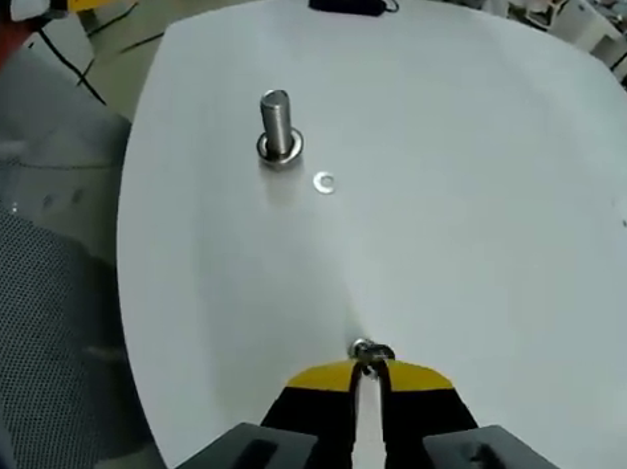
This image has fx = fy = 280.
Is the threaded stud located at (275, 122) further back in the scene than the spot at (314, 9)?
no
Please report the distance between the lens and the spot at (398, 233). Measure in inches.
7.9
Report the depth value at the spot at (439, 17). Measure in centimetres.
32.2
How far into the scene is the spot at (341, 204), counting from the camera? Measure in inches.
8.2
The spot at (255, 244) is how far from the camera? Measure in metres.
0.199
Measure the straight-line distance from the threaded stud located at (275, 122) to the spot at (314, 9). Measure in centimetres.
29.2
